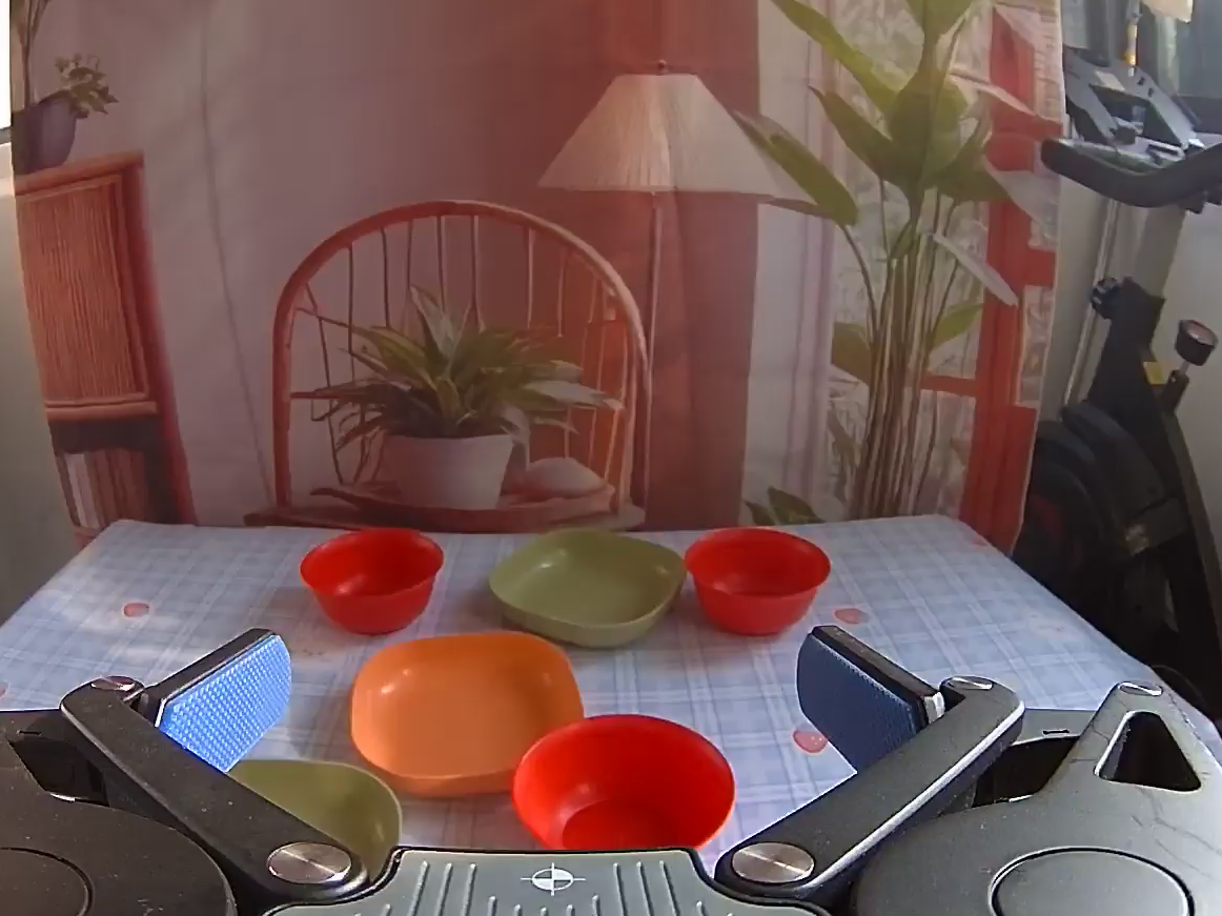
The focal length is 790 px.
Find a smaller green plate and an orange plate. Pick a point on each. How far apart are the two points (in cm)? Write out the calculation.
Smaller green plate: pixel (599, 589), depth ≈ 68.2 cm
Orange plate: pixel (448, 713), depth ≈ 52.3 cm
Offset in the image plane ≈ 13.0 cm
Depth offset = 68.2 - 52.3 = 15.9 cm
Distance = √(offset in the image plane² + depth offset²) = √(13.0² + 15.9²) = 20.5 cm
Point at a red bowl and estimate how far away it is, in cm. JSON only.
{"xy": [606, 779], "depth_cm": 44.2}
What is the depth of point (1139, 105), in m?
0.756
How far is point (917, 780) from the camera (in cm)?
6.7
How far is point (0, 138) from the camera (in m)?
1.090
